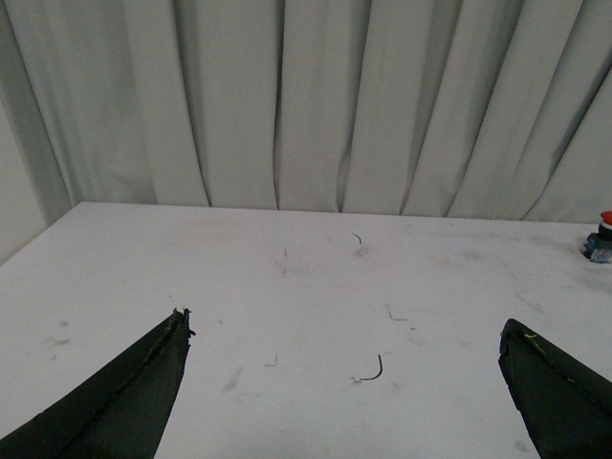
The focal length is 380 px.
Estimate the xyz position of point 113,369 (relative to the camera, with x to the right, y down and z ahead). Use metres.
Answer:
(-0.038, 0.027, 0.075)

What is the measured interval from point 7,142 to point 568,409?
689 mm

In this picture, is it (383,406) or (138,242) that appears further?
(138,242)

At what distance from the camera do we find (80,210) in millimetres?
680

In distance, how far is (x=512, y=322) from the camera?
0.322 feet

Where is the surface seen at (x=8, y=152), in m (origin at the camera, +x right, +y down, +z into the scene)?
(-0.429, -0.119, 0.544)

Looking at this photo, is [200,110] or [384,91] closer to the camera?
[384,91]

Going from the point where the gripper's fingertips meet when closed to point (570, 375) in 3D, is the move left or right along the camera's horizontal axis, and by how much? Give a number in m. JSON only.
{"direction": "right", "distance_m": 0.045}

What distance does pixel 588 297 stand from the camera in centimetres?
52.4

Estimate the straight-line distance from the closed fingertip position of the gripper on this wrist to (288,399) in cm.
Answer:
30.3

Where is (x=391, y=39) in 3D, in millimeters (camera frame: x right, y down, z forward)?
(115, -262, 508)

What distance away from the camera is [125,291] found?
50.1 centimetres

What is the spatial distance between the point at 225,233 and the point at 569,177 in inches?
23.11

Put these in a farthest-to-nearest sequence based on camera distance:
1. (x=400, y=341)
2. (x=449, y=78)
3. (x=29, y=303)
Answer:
1. (x=449, y=78)
2. (x=29, y=303)
3. (x=400, y=341)

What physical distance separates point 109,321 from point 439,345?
0.389 metres

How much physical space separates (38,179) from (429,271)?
0.628 m

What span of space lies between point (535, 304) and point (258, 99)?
0.485m

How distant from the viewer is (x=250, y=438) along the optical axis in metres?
0.335

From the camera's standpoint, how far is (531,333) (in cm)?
9.2

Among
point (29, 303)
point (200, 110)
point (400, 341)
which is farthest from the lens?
point (200, 110)

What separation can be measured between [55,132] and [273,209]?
0.379m

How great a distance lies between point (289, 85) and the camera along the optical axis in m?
0.556

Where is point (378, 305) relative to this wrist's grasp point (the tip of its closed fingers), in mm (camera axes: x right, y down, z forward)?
(84, 69, 392)

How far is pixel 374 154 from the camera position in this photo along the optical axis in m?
0.617

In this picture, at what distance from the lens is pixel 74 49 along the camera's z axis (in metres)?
0.541

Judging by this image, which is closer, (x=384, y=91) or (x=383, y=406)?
(x=383, y=406)

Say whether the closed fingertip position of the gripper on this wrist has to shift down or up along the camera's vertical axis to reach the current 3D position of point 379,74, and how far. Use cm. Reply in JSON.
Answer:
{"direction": "up", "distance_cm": 24.8}
